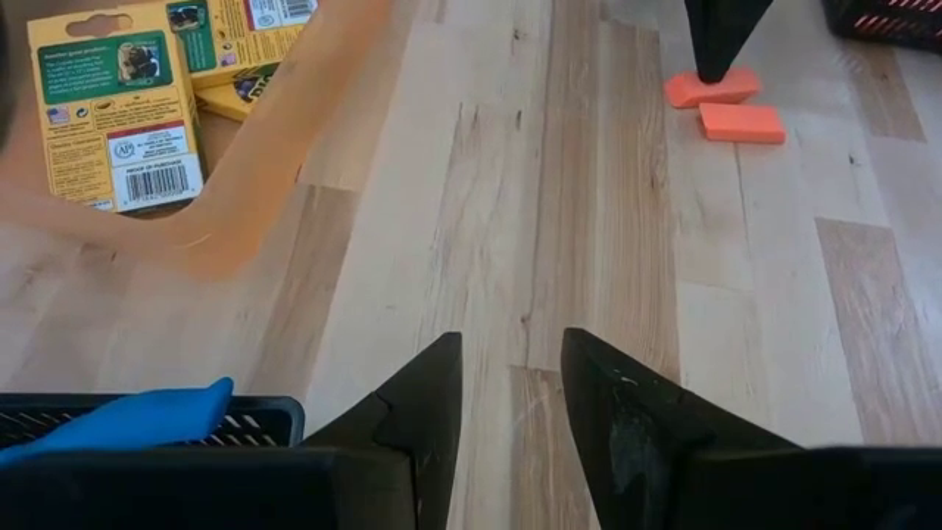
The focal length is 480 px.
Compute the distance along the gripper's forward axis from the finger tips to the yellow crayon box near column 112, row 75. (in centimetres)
17.5 cm

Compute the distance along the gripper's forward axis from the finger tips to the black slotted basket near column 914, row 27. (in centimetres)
27.7 cm

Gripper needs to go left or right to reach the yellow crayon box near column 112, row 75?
Left

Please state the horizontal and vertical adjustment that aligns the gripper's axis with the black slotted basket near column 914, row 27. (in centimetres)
Right by 29.9 cm / up by 10.3 cm

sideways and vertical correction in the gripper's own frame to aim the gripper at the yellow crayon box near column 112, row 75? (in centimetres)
Left by 20.4 cm / up by 6.7 cm

